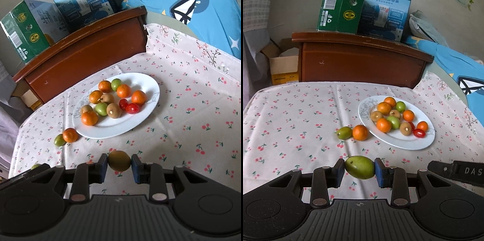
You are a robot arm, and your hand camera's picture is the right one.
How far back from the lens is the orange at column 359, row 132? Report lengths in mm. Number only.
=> 262
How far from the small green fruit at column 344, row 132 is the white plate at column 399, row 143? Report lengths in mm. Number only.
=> 113
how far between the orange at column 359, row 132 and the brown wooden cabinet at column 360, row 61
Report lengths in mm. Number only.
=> 266
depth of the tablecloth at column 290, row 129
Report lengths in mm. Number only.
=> 255
